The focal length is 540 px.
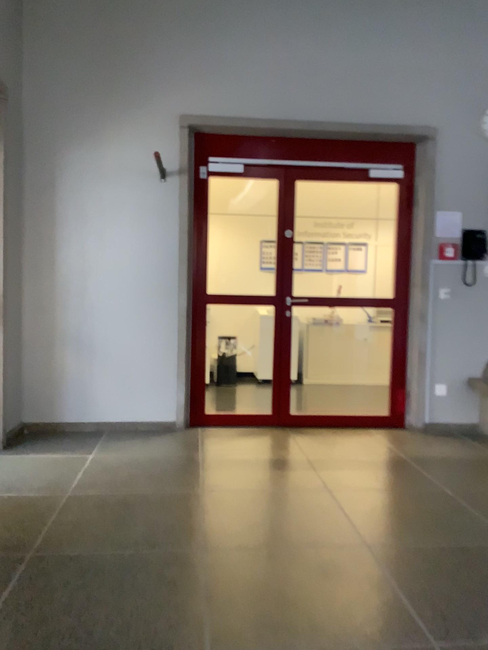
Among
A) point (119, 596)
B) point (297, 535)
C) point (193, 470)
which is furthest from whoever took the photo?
point (193, 470)

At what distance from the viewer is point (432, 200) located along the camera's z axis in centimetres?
443

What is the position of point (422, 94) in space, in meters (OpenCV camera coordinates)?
(1.45, -1.82, 4.34)

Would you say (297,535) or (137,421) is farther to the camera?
(137,421)

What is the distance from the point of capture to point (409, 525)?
8.40 feet

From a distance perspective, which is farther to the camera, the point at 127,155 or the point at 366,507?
the point at 127,155

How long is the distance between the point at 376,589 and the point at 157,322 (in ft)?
8.93

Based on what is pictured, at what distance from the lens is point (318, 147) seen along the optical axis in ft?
14.3

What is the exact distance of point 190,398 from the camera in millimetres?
4305

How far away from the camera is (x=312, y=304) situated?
4.41 m

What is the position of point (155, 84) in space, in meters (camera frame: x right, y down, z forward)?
(-0.68, -1.82, 4.16)

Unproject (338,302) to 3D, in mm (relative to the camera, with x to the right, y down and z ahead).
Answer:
(801, -133, 4516)

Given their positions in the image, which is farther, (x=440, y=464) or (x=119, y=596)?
(x=440, y=464)

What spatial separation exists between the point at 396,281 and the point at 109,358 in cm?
246

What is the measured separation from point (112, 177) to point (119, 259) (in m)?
0.63

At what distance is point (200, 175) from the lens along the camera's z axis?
4.27 metres

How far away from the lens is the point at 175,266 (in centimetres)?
424

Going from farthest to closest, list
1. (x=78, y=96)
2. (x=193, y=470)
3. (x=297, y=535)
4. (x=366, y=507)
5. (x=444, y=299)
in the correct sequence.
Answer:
(x=444, y=299) > (x=78, y=96) > (x=193, y=470) > (x=366, y=507) > (x=297, y=535)

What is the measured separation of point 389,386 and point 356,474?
1527 mm

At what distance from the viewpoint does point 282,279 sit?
4.45m

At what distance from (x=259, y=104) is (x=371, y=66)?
0.96m

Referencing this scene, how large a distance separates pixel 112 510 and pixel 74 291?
6.68ft

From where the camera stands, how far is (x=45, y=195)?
4117 mm
